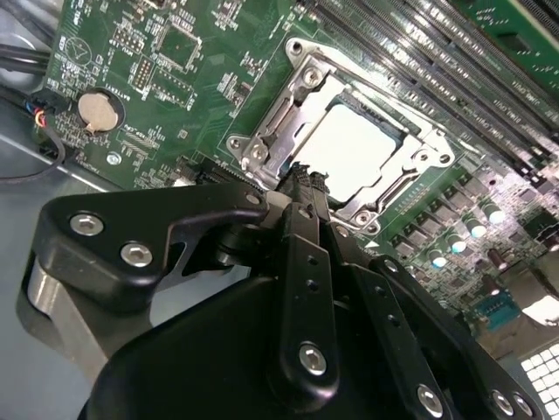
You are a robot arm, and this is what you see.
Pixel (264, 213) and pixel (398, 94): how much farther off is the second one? 5.3 centimeters.
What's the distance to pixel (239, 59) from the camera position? 15.9 centimeters.
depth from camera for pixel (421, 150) 17.2 centimeters.
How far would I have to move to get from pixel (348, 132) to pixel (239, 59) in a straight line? 6.1 centimeters.
